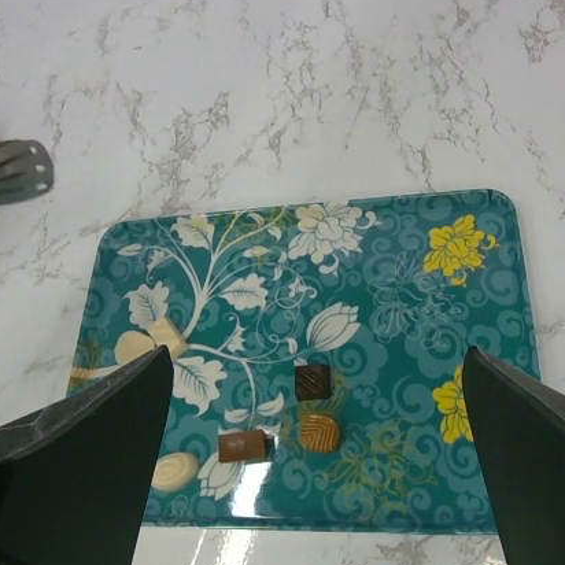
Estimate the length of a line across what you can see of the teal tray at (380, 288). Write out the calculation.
Physical span ≈ 26.5 cm
Edges: (304, 206), (304, 528)
Span in pixels = 528 - 206 = 322 px
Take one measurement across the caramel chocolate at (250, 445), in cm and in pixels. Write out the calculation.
Physical span ≈ 3.8 cm
Edges: (219, 448), (268, 444)
Span in pixels = sqrt((268 - 219)^2 + (448 - 444)^2) = 49 px
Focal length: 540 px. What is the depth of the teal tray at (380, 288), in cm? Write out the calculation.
Distance from the camera = focal length * physical span / span in pixels = 540 * 26.5 / 322 = 44.4 cm
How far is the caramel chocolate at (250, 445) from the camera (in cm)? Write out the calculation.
Distance from the camera = focal length * physical span / span in pixels = 540 * 3.8 / 49 = 41.9 cm
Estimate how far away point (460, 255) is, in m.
0.440
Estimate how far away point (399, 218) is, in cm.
46.5
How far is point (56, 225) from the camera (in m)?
0.546
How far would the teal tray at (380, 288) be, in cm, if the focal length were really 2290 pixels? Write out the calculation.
Distance from the camera = focal length * physical span / span in pixels = 2290 * 26.5 / 322 = 188.5 cm
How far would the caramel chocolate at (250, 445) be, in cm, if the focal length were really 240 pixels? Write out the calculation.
Distance from the camera = focal length * physical span / span in pixels = 240 * 3.8 / 49 = 18.6 cm
